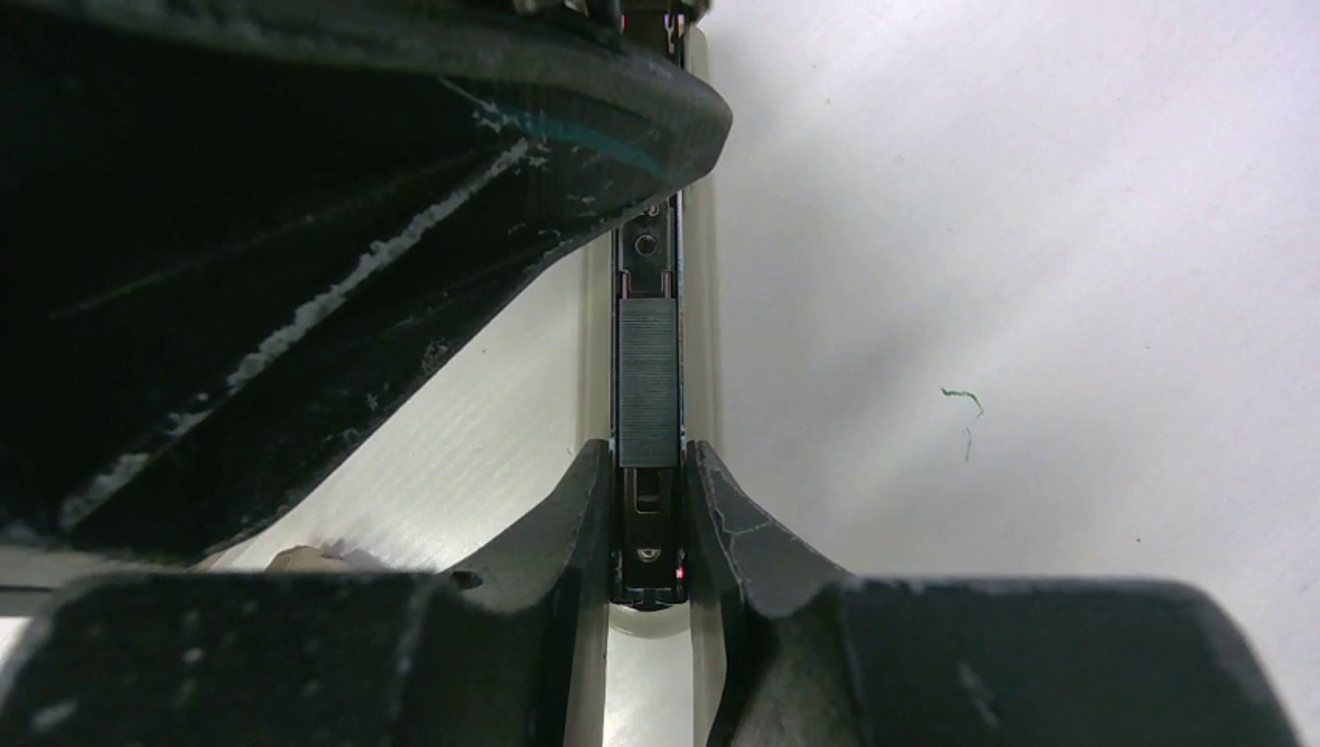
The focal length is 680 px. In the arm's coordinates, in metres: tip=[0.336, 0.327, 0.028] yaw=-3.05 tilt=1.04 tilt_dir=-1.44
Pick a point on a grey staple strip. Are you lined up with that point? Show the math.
Grey staple strip: at (648, 315)
Spot straight below the gripper: (649, 451)
Gap right in the image ≈ 0.001 m
Gap up in the image ≈ 0.026 m
Image right, in the arm's axes = (cos(yaw), sin(yaw)) = (cos(-3.05), sin(-3.05)) = (-0.996, -0.091)
Image up, in the arm's axes = (-sin(yaw), cos(yaw)) = (0.091, -0.996)
Move = gap right × image right + gap up × image up = 0.001 × (-0.996, -0.091) + 0.026 × (0.091, -0.996) = (0.001, -0.026) m
New position = tip + move = (0.336, 0.327) + (0.001, -0.026) = (0.337, 0.301) m
Length of the move = √(0.001² + (-0.026)²) = 0.026 m
Lined up (within 0.02 m)? 0.026 ≥ 0.02, so no
